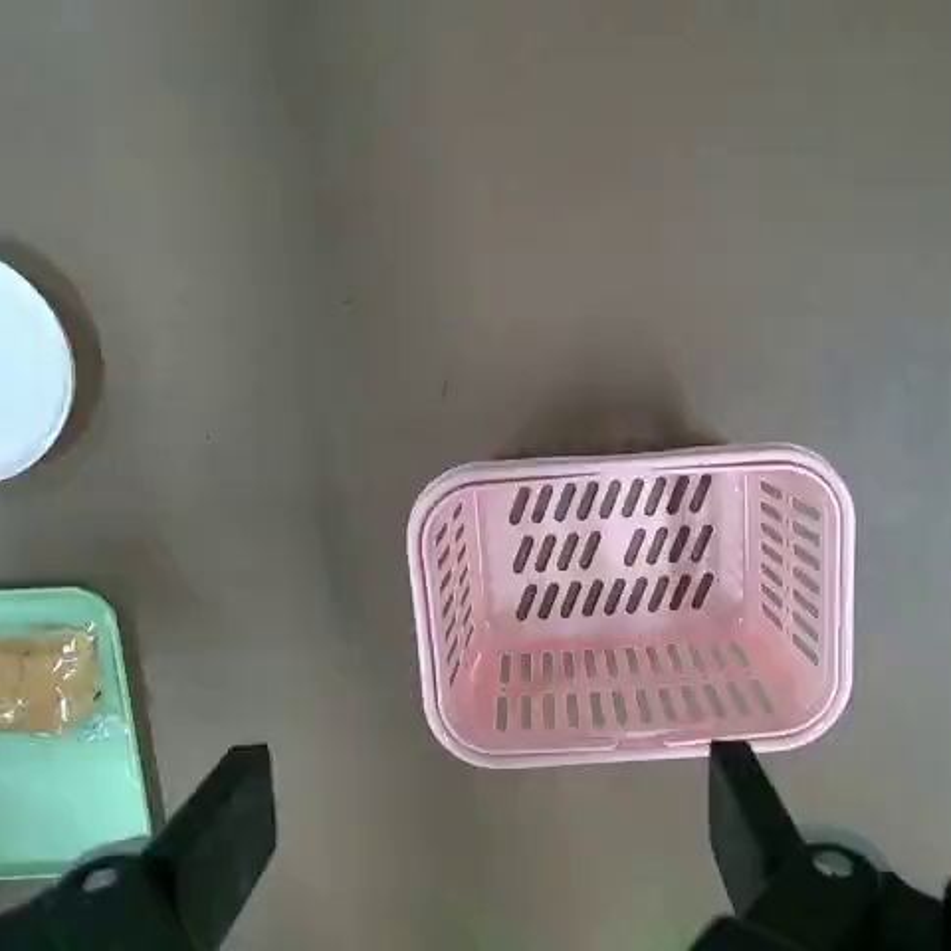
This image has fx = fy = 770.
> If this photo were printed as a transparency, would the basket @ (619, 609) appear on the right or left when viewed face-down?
Left.
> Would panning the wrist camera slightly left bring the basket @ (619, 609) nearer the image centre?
No.
